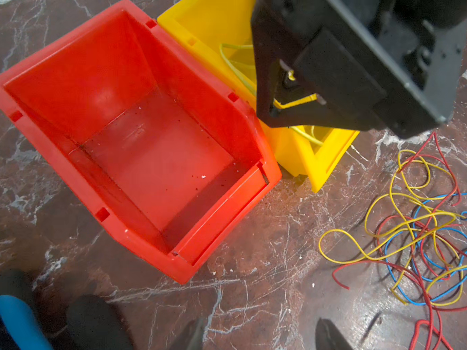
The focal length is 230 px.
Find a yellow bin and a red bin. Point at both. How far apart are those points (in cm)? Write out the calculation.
Yellow bin: pixel (204, 24), depth ≈ 20.8 cm
Red bin: pixel (149, 137), depth ≈ 23.5 cm
Offset in the image plane ≈ 10.9 cm
Depth offset = 23.5 - 20.8 = 2.7 cm
Total distance = sqrt(offset in the image plane^2 + depth offset^2) = sqrt(10.9^2 + 2.7^2) = 11.2 cm
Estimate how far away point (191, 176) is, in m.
0.229
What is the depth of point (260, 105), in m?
0.143
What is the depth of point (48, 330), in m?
0.187
